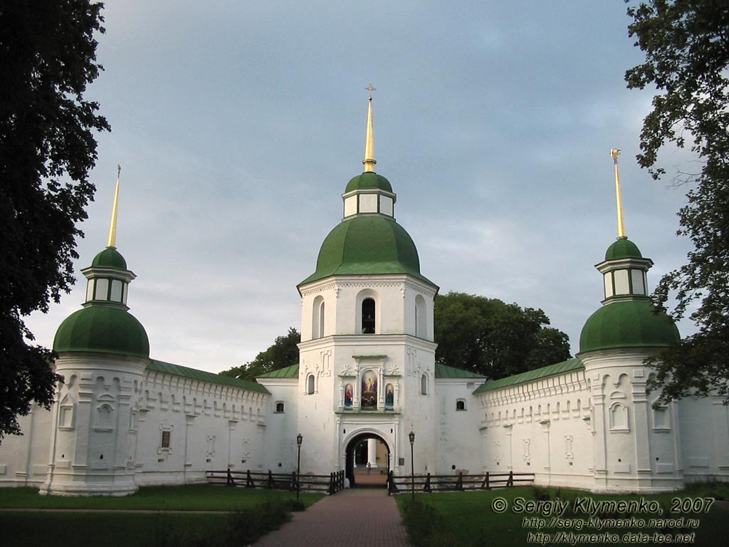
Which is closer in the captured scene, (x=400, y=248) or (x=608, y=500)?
(x=608, y=500)

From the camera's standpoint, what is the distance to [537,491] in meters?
20.2

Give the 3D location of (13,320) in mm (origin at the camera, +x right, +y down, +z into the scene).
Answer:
(-7608, 1010, 15578)

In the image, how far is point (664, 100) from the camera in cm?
1470

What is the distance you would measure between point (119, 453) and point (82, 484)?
1764 millimetres

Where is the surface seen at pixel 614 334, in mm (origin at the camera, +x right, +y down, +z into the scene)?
(9604, 2343, 27688)

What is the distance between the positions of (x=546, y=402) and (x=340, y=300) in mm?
12060

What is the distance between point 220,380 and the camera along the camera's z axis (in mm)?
36656

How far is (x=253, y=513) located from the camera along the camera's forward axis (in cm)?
1731

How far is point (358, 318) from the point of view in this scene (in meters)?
38.6

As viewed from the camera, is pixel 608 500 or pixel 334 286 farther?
pixel 334 286

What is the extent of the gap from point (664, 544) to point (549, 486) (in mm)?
17886

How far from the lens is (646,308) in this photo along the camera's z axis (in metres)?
27.8

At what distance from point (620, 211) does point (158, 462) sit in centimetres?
2290

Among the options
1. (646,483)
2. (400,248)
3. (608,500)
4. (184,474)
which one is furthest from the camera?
(400,248)

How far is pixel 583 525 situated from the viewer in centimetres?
1566

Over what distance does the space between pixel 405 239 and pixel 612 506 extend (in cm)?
2494

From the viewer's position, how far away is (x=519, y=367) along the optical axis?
165 ft

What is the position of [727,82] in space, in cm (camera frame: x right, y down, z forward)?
(719, -377, 1426)

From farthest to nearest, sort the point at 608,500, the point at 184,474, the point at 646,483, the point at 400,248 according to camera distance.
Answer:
1. the point at 400,248
2. the point at 184,474
3. the point at 646,483
4. the point at 608,500

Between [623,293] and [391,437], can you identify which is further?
[391,437]

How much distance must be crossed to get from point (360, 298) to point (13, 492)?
18.8 meters

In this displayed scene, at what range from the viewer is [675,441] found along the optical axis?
1048 inches
